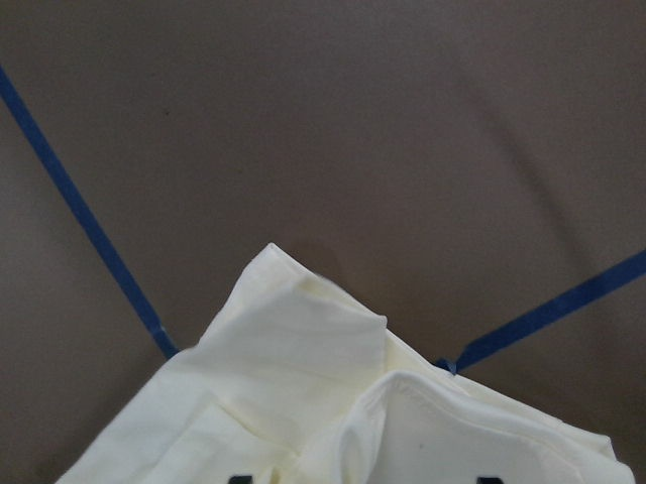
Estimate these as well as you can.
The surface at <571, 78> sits 20.7 cm from the camera.
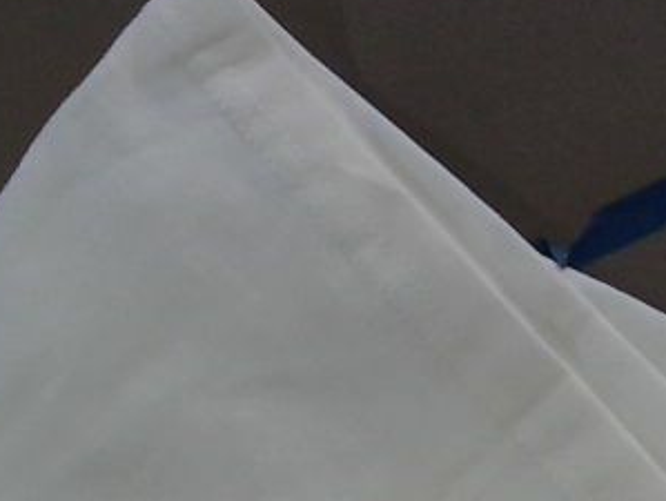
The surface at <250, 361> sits 23.6 cm from the camera.
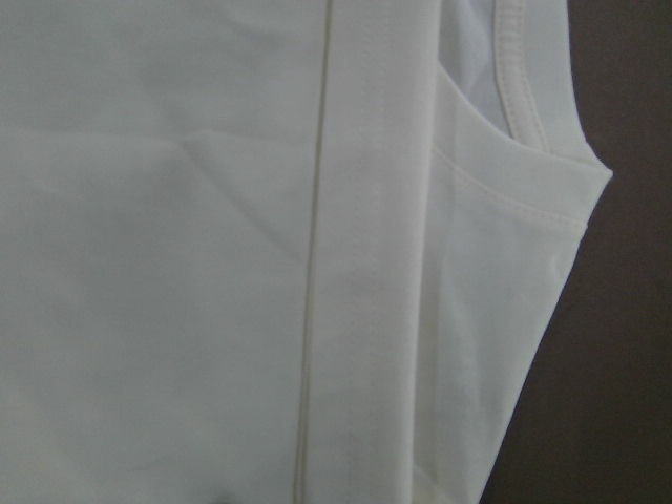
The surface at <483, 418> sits 16.3 cm from the camera.
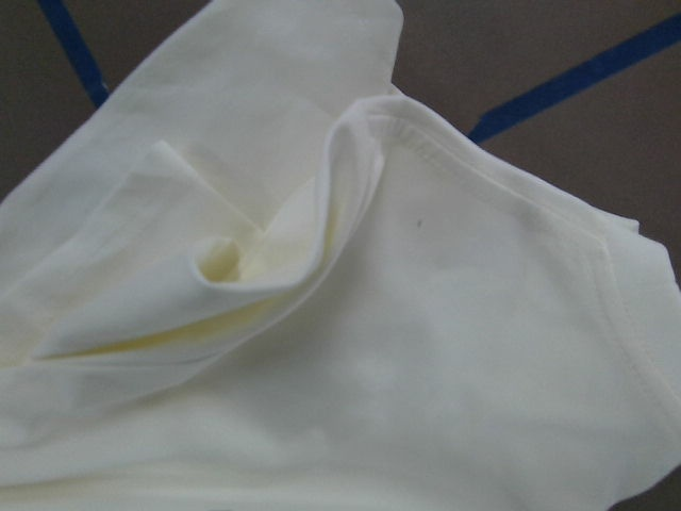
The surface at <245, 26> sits 19.7 cm from the camera.
